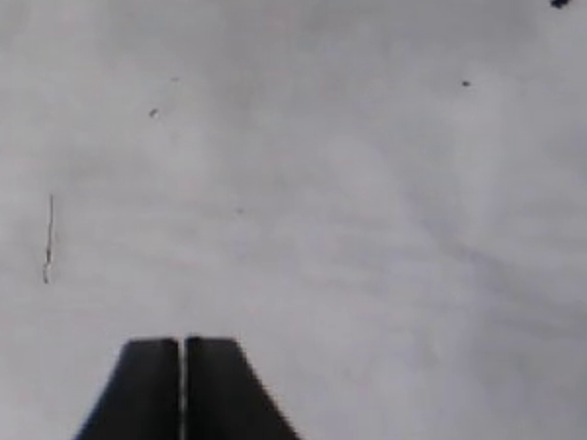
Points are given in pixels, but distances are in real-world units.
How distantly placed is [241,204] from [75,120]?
0.051 meters

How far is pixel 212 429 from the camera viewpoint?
0.310 ft

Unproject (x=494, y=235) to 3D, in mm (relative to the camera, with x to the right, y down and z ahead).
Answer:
(39, 3, 198)

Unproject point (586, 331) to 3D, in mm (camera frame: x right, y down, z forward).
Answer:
(54, 20, 192)

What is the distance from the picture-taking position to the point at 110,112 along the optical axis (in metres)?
0.234

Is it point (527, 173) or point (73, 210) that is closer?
point (527, 173)

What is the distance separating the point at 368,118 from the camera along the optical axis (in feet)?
0.683

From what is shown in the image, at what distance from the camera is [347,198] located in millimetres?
210

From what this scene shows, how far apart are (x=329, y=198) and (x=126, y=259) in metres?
0.054

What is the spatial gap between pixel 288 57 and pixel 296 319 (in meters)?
0.058

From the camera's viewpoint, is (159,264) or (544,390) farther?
(159,264)

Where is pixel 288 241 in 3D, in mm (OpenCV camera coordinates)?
(-1, 5, 215)

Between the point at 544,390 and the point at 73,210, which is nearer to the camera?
the point at 544,390

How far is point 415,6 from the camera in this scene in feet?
0.670

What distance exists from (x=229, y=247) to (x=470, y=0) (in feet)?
0.244

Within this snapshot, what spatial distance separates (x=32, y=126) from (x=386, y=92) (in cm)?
9.4

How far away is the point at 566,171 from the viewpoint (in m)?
0.193

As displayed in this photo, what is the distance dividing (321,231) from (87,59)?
0.076 meters

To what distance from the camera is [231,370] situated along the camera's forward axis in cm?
10.7

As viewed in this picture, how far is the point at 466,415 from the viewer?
7.90 inches

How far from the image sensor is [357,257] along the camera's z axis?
8.24 inches
